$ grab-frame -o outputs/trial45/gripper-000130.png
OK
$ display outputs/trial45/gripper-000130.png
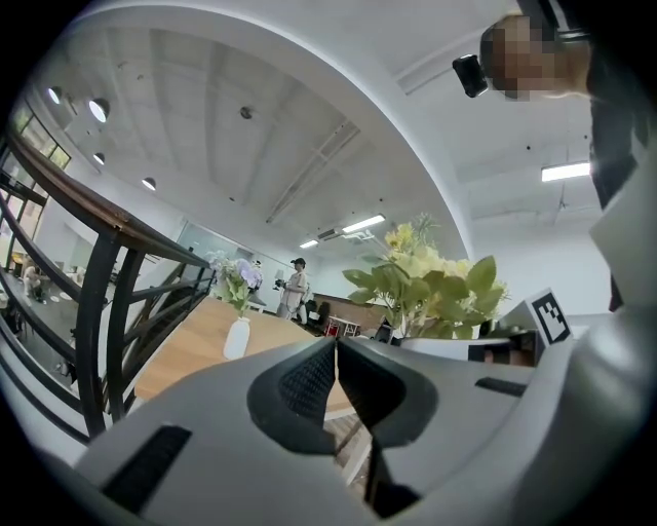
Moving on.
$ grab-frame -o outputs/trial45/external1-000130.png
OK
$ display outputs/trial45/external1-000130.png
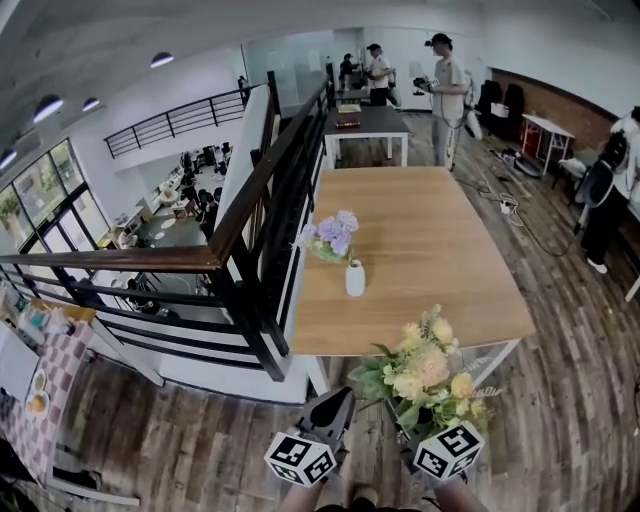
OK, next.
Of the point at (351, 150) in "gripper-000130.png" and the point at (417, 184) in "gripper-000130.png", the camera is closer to the point at (417, 184) in "gripper-000130.png".
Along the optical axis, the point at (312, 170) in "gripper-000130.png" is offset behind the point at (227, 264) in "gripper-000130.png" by 2.23 m.
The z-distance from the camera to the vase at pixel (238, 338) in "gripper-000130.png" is 0.38 m.
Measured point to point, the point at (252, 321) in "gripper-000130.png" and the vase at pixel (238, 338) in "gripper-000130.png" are 0.57 m apart.
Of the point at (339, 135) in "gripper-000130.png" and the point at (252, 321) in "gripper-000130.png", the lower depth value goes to the point at (252, 321) in "gripper-000130.png".
